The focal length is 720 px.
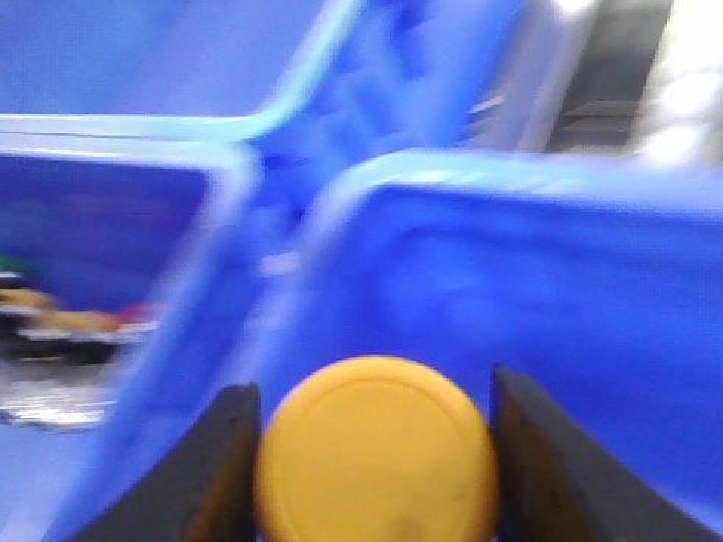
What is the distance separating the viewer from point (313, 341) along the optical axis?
26.2 centimetres

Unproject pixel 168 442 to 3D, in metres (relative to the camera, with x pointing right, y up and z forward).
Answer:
(-0.073, -0.065, 0.281)

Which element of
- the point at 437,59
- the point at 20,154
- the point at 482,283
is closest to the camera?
the point at 482,283

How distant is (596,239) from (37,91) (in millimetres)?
555

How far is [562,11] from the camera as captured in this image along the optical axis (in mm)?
460

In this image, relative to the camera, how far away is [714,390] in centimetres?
29.9

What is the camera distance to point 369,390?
105mm

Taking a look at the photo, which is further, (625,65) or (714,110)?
(625,65)

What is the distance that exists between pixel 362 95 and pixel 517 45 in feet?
0.504

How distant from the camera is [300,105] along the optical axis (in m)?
0.310

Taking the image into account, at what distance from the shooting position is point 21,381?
0.475m

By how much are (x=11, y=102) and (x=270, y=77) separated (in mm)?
223

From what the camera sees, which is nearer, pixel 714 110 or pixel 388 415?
pixel 388 415

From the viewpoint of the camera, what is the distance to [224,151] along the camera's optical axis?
30.0 centimetres

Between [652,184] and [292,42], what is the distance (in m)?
0.471

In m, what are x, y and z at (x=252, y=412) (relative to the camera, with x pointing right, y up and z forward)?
(-0.015, -0.020, 0.104)

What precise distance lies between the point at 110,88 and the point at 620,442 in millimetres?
558

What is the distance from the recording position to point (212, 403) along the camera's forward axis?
10.6 centimetres

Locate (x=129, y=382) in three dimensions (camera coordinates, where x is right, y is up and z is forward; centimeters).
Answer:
(-8.3, -4.0, 26.6)

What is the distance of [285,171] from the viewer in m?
0.324

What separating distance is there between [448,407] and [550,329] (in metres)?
0.224

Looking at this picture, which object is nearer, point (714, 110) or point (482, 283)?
point (482, 283)

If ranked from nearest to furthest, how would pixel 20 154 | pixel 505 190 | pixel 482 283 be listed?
pixel 505 190, pixel 482 283, pixel 20 154
